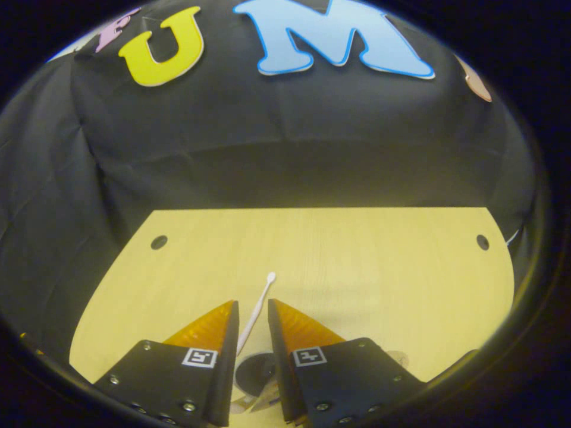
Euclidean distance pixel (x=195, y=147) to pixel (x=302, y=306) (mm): 549
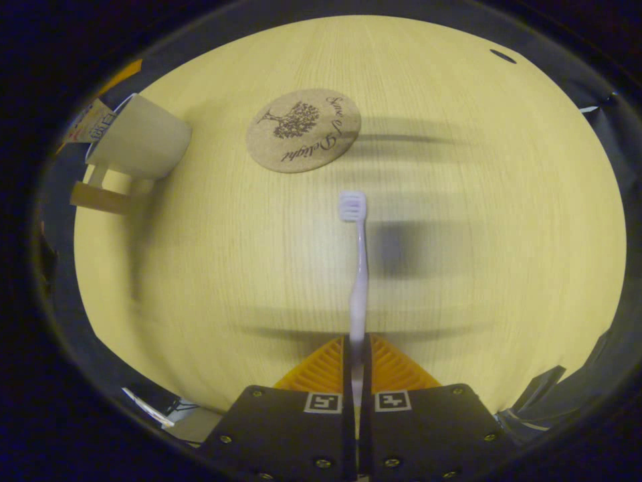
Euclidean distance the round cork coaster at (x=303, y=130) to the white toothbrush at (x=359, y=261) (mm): 100
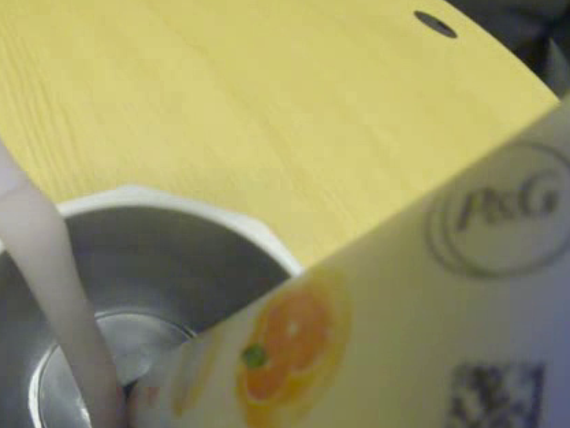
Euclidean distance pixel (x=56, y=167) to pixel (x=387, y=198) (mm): 231
